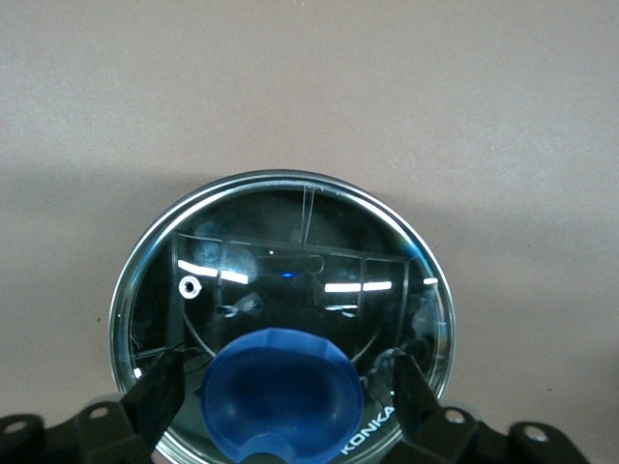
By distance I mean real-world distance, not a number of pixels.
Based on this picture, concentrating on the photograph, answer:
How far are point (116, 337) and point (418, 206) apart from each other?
0.659 ft

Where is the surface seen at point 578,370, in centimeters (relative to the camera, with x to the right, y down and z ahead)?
(20.6, 10.4, 28.7)

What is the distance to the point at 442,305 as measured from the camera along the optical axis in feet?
0.62

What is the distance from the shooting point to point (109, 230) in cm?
25.9

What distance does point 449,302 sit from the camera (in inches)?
7.37

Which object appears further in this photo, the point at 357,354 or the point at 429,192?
the point at 429,192

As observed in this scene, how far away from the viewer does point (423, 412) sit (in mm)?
115

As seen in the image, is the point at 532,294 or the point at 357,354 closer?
the point at 357,354

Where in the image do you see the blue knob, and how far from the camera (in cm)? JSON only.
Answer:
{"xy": [279, 391], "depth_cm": 14.0}

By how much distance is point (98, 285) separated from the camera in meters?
0.27

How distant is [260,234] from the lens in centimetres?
20.1

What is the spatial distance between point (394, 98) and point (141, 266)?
187mm

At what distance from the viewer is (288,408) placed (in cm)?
14.1

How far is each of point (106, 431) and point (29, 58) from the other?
9.94 inches

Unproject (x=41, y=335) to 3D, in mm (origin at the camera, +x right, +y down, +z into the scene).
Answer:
(-197, 72, 270)

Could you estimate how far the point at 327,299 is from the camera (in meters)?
0.21

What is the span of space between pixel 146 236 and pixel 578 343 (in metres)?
0.31

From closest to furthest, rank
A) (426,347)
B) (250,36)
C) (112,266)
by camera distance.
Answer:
1. (426,347)
2. (250,36)
3. (112,266)
